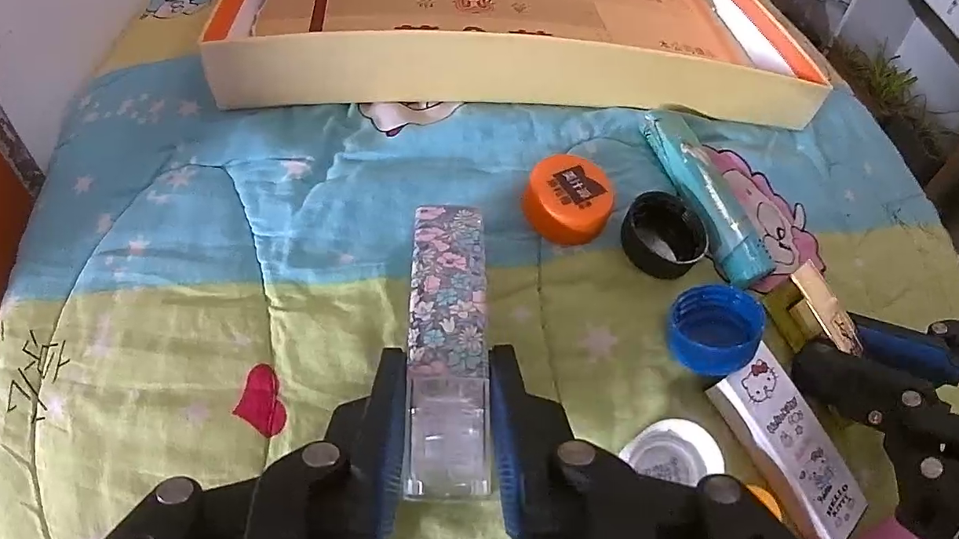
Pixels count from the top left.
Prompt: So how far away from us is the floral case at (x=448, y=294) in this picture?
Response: It's roughly 12.2 cm from the lens.

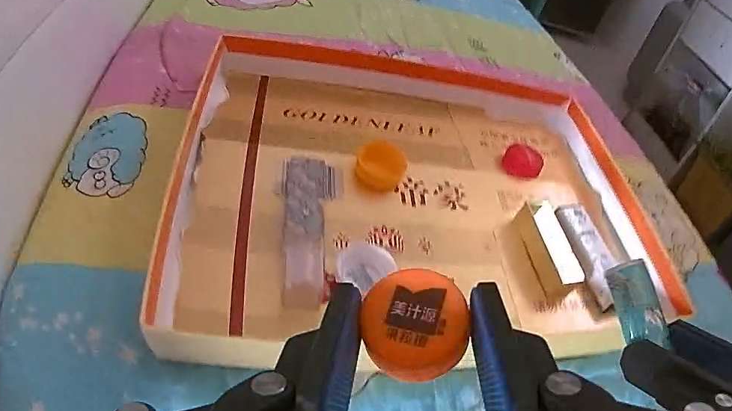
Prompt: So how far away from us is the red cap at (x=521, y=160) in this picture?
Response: It's roughly 32.6 cm from the lens.

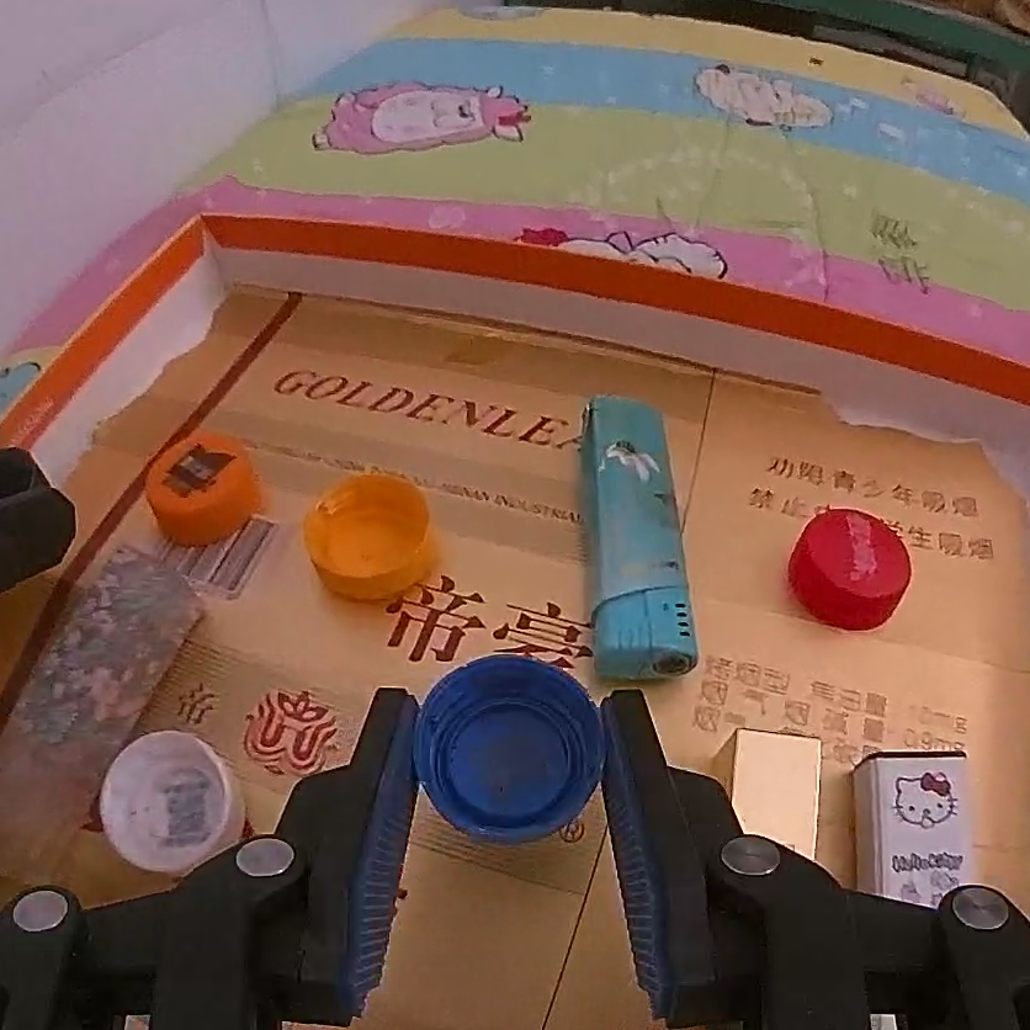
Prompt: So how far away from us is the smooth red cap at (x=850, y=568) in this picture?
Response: It's roughly 16.4 cm from the lens.

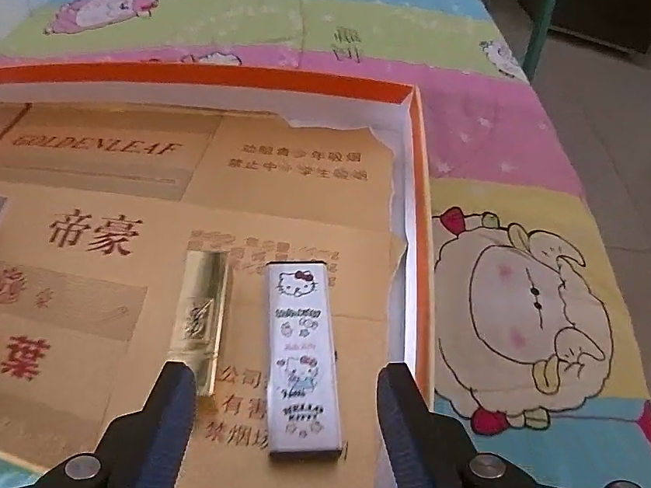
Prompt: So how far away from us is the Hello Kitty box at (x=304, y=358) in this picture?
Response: It's roughly 16.9 cm from the lens.

